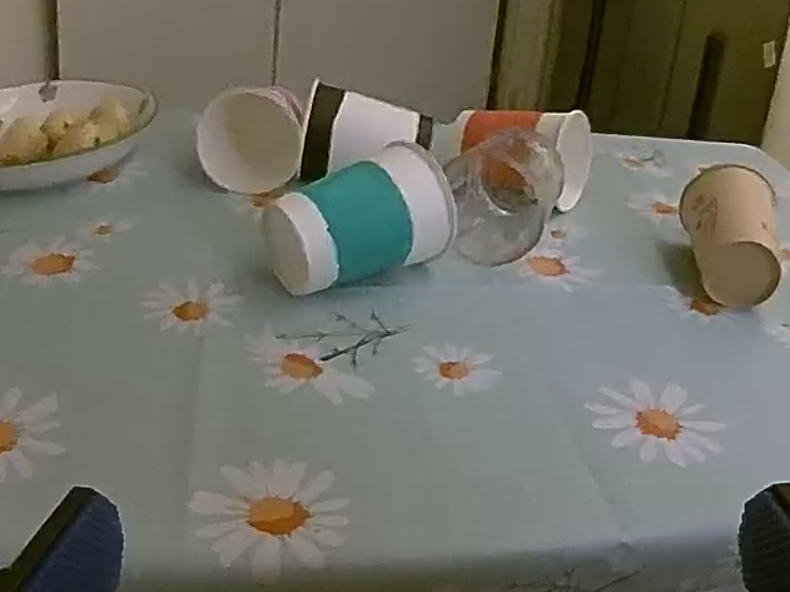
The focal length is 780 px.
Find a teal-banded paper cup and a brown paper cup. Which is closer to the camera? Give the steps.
Teal-banded paper cup: pixel (379, 214), depth ≈ 41.5 cm
Brown paper cup: pixel (728, 208), depth ≈ 46.8 cm
Compare the depths: 41.5 < 46.8
Answer: teal-banded paper cup
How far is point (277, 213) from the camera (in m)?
0.405
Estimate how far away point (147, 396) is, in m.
0.336
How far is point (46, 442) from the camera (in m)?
0.298
